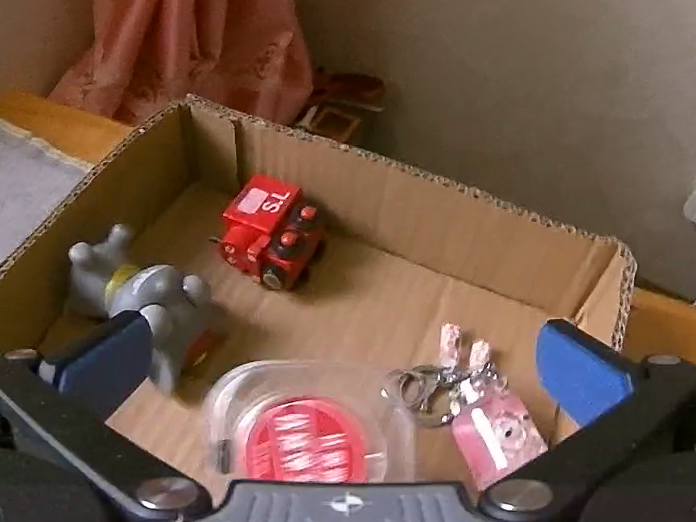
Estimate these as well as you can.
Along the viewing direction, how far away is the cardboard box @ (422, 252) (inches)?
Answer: roughly 12.6 in
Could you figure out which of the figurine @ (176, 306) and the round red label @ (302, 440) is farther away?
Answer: the figurine
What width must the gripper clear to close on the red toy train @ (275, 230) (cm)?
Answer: roughly 5.1 cm
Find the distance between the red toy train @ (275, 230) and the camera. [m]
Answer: roughly 0.302 m
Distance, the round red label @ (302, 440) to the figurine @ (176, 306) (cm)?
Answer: roughly 8.4 cm
